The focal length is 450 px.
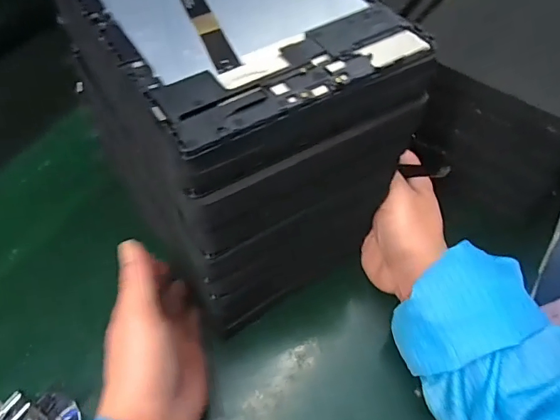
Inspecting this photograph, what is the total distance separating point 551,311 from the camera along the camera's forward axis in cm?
51.9

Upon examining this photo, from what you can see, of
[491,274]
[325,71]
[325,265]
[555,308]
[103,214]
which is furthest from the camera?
[555,308]

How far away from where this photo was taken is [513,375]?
0.291m

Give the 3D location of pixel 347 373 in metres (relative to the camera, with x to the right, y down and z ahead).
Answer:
(0.051, 0.127, 0.349)

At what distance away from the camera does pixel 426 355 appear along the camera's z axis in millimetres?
315

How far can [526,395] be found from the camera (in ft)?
0.927

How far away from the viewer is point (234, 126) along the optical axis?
0.664 feet

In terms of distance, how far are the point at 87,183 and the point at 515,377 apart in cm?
40.4

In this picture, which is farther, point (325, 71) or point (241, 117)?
point (325, 71)

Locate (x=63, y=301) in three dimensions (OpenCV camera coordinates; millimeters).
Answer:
(-190, 80, 374)

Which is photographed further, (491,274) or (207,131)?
(491,274)

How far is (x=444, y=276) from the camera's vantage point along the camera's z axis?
1.035 ft

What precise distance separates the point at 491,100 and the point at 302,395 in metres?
0.267

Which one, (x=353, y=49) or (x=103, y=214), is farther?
(x=103, y=214)

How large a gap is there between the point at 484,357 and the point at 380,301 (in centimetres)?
8.9

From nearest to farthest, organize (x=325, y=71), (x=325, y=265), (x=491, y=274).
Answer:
1. (x=325, y=71)
2. (x=491, y=274)
3. (x=325, y=265)

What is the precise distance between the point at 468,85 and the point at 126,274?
0.944 ft

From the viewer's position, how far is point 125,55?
0.226m

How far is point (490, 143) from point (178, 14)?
0.864 ft

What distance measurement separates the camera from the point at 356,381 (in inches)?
13.65

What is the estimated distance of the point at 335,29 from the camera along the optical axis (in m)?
0.245

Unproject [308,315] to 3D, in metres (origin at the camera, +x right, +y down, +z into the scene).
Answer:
(0.022, 0.087, 0.369)

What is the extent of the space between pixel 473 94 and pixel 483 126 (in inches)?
1.11
